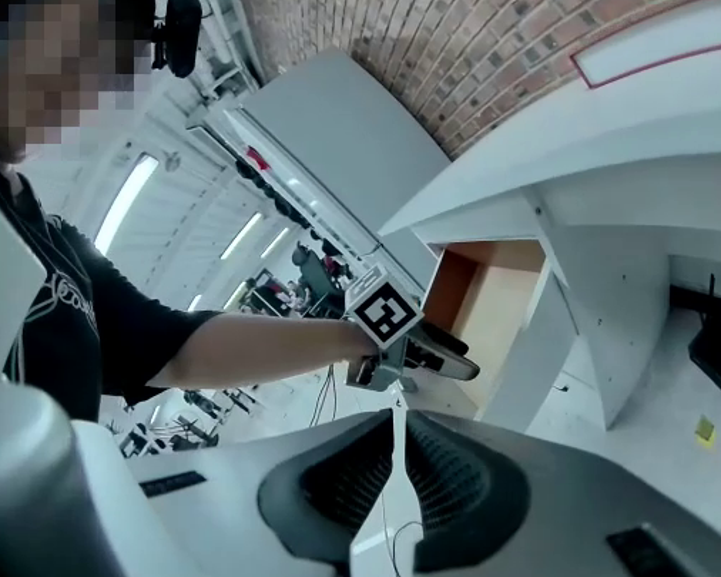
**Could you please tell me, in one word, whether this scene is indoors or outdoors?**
Indoors

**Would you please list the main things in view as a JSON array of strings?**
["person in a dark shirt", "open drawer", "black-and-white square marker", "brick wall", "ceiling lights", "white furniture", "gripper"]

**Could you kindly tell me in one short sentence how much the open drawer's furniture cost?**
I'm sorry, but the photo doesn't show what it cost.

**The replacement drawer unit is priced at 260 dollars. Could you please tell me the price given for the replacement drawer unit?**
260 dollars

**Find the distance between the open wood-lined drawer @ (493, 285) and the camera.**
The open wood-lined drawer @ (493, 285) lies at roughly 17.0 inches from the camera.

